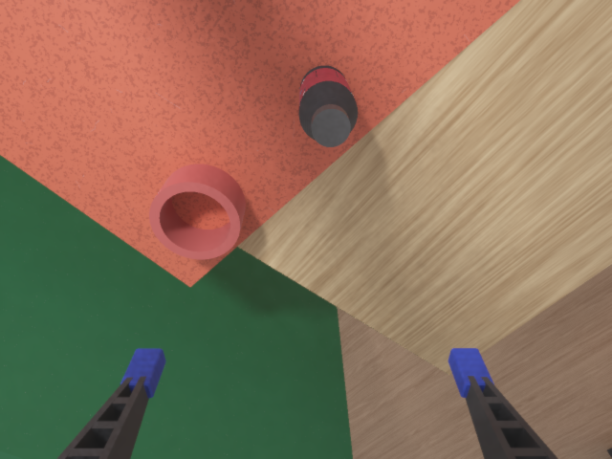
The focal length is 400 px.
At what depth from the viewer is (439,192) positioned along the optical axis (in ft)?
1.56

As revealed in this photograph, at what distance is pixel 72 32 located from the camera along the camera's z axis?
38.3 cm

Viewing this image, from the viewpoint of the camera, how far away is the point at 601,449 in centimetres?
208.5

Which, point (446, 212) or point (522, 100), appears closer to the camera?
point (522, 100)

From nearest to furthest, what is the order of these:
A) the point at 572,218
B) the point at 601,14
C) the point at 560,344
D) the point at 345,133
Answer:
the point at 345,133 < the point at 601,14 < the point at 572,218 < the point at 560,344

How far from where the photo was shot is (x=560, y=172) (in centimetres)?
46.3

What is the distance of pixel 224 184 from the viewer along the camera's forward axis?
0.44 metres

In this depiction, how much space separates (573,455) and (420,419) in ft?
2.98

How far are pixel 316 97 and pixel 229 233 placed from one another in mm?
189

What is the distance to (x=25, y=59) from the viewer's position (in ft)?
1.29

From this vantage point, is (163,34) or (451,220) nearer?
(163,34)

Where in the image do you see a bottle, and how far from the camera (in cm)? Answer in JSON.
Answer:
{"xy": [327, 106], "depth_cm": 30.6}

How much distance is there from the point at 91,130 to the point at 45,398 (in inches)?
12.73

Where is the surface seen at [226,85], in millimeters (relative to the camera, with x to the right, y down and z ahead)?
(-81, -146, 409)

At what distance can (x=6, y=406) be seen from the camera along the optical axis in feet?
1.49

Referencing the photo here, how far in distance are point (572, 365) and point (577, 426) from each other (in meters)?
0.48

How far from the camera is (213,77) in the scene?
1.328ft

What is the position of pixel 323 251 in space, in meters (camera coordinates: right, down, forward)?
(0.023, 0.028, 0.518)
